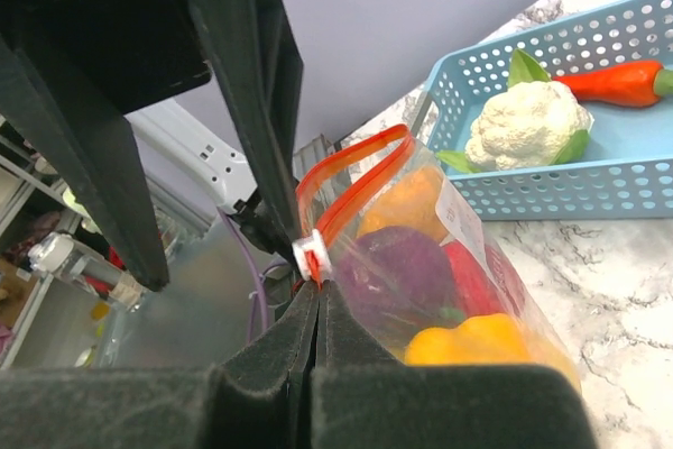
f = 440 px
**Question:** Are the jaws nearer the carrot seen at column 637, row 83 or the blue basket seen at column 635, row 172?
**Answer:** the blue basket

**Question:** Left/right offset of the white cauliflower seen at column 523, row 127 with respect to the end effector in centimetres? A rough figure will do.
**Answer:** 18 centimetres right

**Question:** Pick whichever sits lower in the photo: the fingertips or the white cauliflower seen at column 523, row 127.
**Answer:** the fingertips

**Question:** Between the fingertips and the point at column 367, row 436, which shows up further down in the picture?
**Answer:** the point at column 367, row 436

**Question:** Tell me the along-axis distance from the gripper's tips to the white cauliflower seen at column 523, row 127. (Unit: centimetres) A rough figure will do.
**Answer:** 25 centimetres

